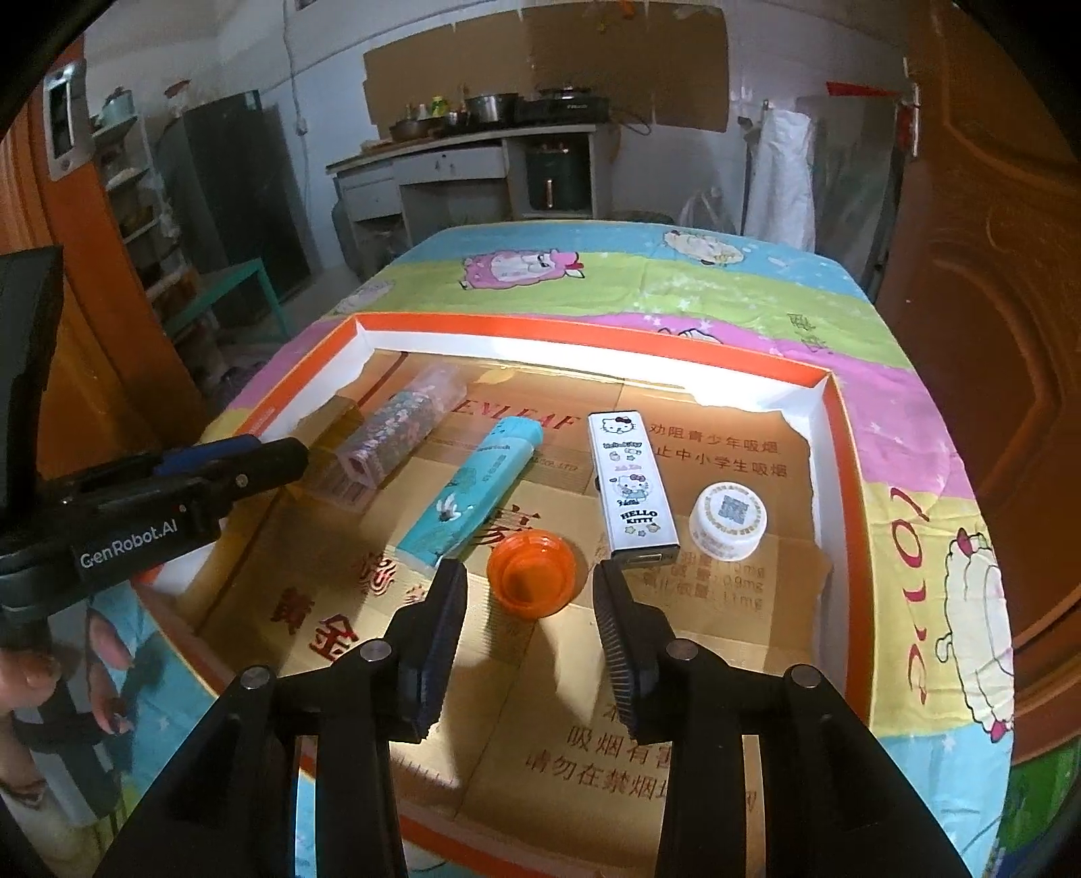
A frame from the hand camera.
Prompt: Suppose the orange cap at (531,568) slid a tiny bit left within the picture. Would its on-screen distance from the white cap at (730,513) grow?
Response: yes

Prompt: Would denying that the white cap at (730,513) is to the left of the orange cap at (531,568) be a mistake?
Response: no

